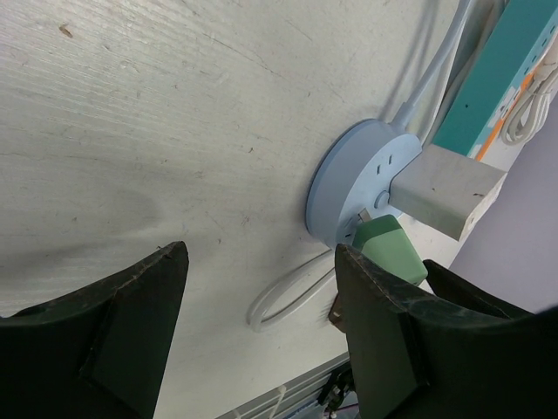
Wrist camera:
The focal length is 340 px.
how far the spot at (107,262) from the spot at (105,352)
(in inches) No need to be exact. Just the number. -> 3
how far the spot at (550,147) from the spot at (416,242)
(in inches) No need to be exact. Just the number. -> 16
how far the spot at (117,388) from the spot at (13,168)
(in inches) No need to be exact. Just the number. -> 3
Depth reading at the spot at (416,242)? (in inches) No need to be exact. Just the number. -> 18
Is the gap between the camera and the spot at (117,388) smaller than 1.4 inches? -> Nope.
